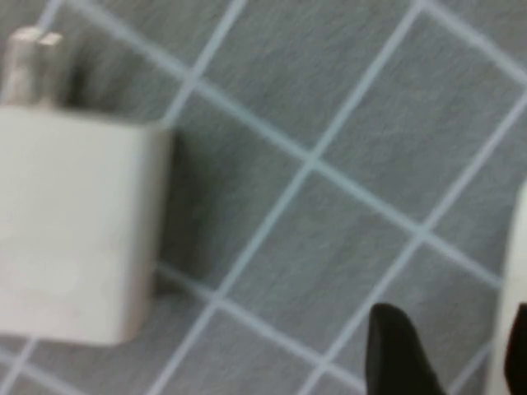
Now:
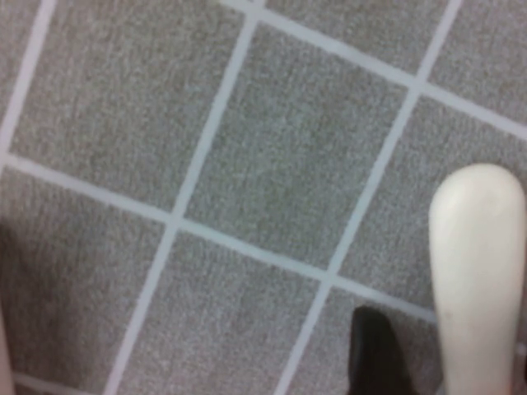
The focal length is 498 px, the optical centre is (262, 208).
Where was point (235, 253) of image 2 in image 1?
[352, 196]
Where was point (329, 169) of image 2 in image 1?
[448, 142]
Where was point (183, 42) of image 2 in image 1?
[358, 12]
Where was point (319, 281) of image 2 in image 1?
[413, 234]
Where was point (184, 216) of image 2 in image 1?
[320, 158]
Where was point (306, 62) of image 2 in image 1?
[453, 48]
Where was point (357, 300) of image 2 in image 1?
[440, 257]
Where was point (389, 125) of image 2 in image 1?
[504, 115]
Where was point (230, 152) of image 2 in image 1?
[371, 112]
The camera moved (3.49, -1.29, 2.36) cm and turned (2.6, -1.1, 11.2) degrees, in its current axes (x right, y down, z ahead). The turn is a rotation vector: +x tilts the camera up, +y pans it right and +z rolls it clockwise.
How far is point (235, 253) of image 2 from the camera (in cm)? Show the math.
In image 1: (352, 196)
Lens distortion: small
With the camera's turn undone = (352, 196) rotated by (-2.6, 1.1, -11.2) degrees = (360, 200)
Parallax in x = 360 − 235 = 125 px
Pixels from centre = 360 − 262 = 98 px
Depth = (focal length × move right − pixels from centre × move ahead) / parallax = (498 × 3.49 − 98 × 2.36) / 125 = (1738.02 − 231.28) / 125 = 1506.74 / 125 = 12.1 cm
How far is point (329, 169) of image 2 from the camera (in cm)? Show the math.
In image 1: (448, 142)
Lens distortion: small
With the camera's turn undone = (448, 142) rotated by (-2.6, 1.1, -11.2) degrees = (443, 129)
Parallax in x = 443 − 329 = 114 px
Pixels from centre = 443 − 262 = 181 px
Depth = (focal length × move right − pixels from centre × move ahead) / parallax = (498 × 3.49 − 181 × 2.36) / 114 = (1738.02 − 427.16) / 114 = 1310.86 / 114 = 11.5 cm
